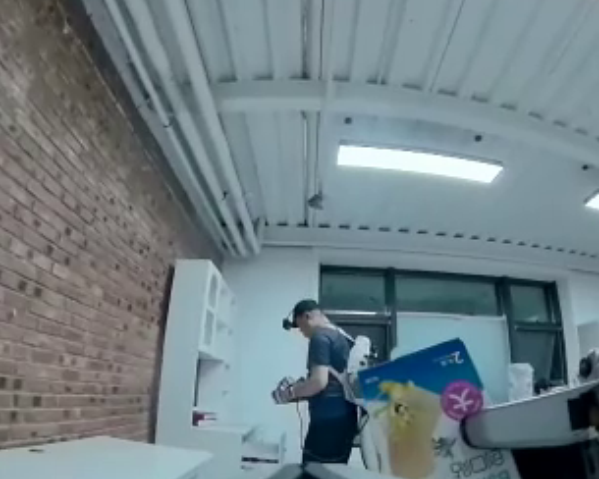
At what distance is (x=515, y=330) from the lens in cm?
334.8

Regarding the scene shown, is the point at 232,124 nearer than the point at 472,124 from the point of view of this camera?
No

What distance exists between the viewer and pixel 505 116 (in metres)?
1.879

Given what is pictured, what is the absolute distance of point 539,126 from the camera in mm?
1866

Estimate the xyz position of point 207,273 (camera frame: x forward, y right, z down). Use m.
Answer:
(2.056, -0.658, 0.228)

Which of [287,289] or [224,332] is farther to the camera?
[287,289]

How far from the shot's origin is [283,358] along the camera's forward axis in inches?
111.79

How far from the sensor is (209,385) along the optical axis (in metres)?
2.229

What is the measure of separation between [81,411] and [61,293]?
55.1cm

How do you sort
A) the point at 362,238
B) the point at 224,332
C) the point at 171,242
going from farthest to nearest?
the point at 362,238
the point at 224,332
the point at 171,242

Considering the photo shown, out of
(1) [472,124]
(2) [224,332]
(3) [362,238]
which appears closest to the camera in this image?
(1) [472,124]

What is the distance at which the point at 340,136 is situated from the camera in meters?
2.405

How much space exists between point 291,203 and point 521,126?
2.188 metres

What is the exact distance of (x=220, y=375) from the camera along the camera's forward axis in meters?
2.284

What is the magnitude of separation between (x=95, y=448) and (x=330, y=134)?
2498 millimetres

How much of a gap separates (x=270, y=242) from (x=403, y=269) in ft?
5.806

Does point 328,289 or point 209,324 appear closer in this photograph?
point 209,324

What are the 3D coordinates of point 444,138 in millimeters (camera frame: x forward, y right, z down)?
(2291, 1141, -850)

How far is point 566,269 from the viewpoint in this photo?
3.401m

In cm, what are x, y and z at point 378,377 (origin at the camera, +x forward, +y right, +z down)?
(20.1, 6.0, 10.2)

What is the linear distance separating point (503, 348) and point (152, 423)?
4.069 m

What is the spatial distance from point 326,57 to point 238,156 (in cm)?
118.0

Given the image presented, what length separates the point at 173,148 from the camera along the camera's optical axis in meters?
1.964
